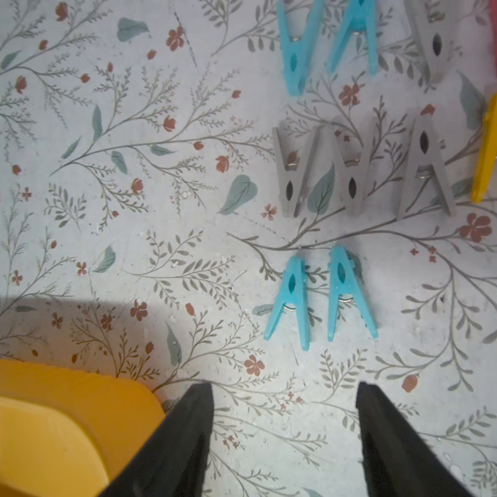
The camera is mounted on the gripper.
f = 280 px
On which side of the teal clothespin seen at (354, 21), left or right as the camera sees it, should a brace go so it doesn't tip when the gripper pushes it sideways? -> right
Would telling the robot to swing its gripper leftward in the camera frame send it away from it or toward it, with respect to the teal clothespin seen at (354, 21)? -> away from it
